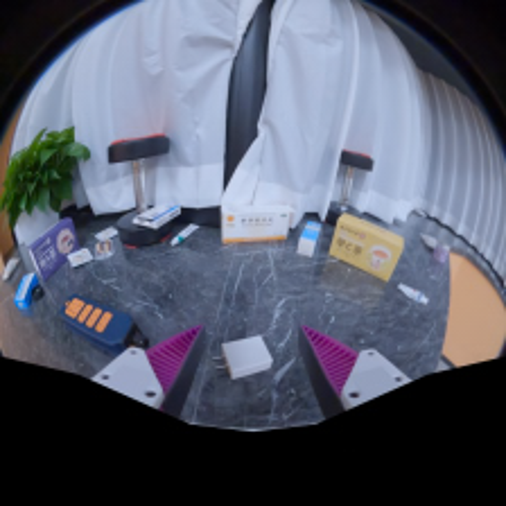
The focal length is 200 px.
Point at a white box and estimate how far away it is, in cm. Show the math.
Pixel: (249, 224)
Edge pixels: (222, 224), (288, 224)
Span in the image = 288 - 222 = 66 px
Actual span ≈ 16.8 cm
Depth = focal length × actual span / span in the image = 200 × 16.8 / 66 = 50.9 cm
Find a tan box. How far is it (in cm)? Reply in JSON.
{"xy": [371, 249], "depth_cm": 39.7}
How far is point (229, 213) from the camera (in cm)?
45.5
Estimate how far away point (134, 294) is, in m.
0.306
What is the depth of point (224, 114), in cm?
37.9
